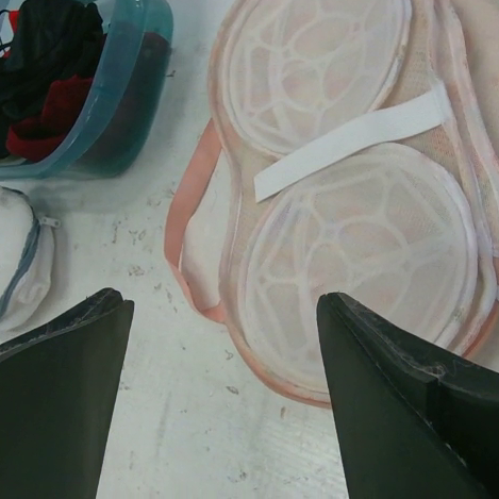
Input: Are the gripper fingertips closer than 14 cm to the white elastic strap at pixel <411, 118>?
A. Yes
B. No
Output: B. No
